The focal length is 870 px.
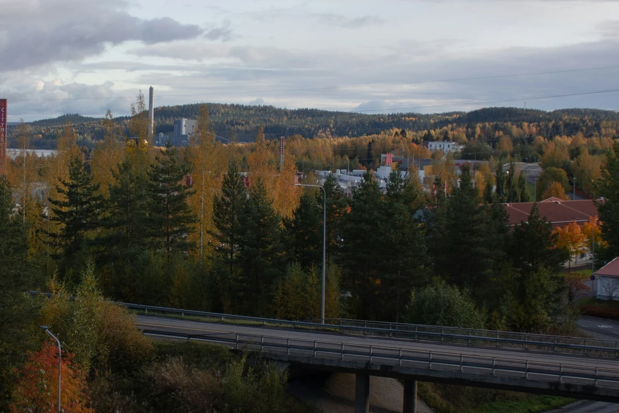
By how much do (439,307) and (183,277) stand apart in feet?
55.7

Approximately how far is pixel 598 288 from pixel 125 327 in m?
46.4

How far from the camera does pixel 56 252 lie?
206 ft

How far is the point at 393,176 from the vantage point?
5999 centimetres

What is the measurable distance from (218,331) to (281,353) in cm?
622

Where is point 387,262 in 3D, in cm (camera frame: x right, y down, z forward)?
(493, 359, 5720)

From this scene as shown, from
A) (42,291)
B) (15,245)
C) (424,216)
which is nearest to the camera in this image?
(15,245)

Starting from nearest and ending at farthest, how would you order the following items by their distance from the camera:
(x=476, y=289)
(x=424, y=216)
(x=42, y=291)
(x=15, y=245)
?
(x=15, y=245)
(x=42, y=291)
(x=476, y=289)
(x=424, y=216)

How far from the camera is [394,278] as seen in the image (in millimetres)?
57374

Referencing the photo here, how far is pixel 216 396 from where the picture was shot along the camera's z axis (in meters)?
40.3

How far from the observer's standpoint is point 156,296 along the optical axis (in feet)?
192

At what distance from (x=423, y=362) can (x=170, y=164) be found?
97.3 ft

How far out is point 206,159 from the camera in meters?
72.4

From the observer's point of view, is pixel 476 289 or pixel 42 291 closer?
pixel 42 291

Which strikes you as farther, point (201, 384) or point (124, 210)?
point (124, 210)

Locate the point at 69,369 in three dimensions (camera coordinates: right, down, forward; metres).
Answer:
(-9.99, 6.79, 35.60)

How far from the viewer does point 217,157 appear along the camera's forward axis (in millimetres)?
73523

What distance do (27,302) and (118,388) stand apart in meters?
6.26

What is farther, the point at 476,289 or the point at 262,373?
the point at 476,289

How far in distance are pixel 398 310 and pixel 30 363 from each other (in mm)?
27694

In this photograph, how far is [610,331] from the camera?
66113mm

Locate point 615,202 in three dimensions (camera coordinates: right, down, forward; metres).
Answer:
(27.08, -0.46, 81.40)

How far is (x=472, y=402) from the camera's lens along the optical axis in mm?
51096
